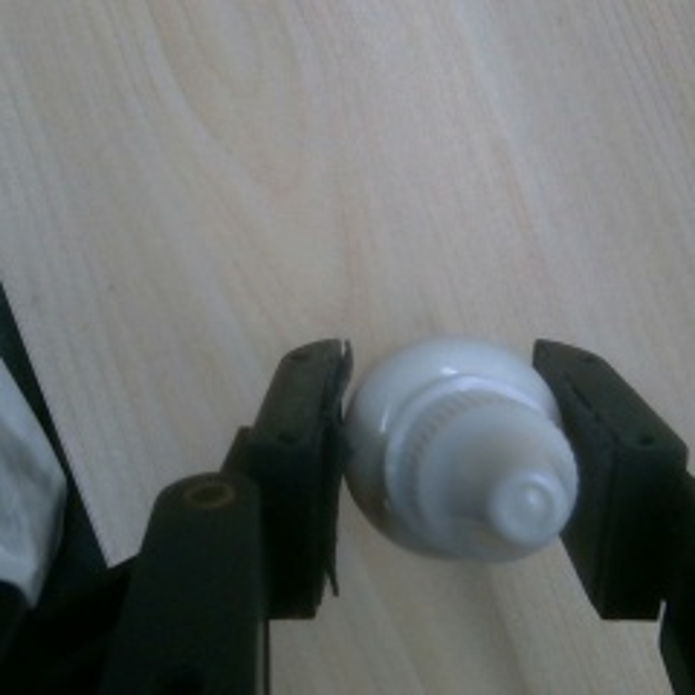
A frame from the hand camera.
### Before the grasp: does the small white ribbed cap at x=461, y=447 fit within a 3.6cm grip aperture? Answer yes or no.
yes

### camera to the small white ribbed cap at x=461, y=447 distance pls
approximately 7.3cm

